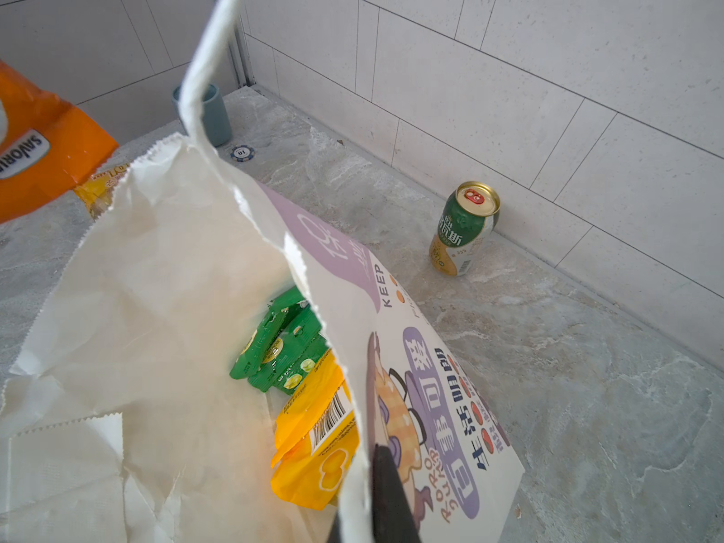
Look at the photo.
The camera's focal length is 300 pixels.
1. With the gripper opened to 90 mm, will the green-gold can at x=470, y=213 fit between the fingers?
yes
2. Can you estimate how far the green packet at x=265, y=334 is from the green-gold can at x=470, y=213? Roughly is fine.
258 mm
